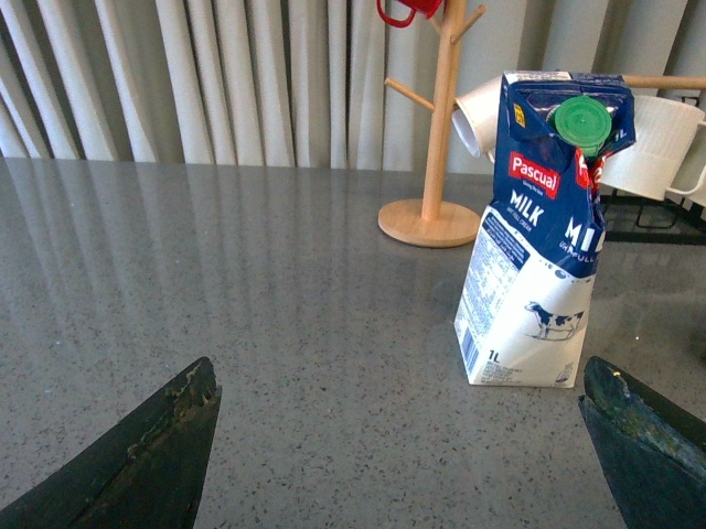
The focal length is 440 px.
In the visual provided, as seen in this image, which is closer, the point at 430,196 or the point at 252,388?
the point at 252,388

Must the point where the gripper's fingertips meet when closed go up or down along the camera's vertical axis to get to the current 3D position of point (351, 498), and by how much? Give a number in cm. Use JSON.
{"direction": "down", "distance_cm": 9.8}

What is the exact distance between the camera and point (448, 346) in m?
0.344

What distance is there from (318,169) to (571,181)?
55.8 centimetres

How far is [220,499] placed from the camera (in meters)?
0.226

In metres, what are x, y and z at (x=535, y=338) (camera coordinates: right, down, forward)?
(0.111, 0.041, 0.267)

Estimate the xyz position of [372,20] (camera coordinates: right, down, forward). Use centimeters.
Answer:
(2.7, -35.3, 61.5)

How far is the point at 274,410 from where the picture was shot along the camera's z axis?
28.0 cm

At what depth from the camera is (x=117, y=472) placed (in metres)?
0.065

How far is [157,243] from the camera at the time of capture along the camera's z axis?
0.480 m

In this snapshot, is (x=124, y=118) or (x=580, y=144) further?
(x=124, y=118)

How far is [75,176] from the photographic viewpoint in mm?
654

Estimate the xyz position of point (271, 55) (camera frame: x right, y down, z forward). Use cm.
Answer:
(-11.9, -31.8, 64.6)

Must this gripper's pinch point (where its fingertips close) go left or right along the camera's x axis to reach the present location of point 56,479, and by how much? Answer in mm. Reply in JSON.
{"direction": "left", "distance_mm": 52}

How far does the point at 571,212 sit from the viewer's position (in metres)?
0.227

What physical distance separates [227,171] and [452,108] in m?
0.392

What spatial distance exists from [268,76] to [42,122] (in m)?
0.398

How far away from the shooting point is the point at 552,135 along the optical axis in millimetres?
229

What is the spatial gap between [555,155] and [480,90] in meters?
0.262

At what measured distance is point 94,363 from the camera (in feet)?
1.022

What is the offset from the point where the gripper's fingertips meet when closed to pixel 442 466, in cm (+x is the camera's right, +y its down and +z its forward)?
(4.2, 9.0, 14.7)

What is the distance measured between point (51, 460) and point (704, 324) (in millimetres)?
503

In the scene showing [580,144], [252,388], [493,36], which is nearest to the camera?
[580,144]

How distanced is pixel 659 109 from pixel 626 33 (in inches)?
10.94

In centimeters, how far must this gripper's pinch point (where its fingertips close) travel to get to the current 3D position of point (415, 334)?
26.0

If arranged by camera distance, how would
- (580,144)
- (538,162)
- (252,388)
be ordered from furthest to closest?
(252,388)
(538,162)
(580,144)

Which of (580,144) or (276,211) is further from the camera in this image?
(276,211)
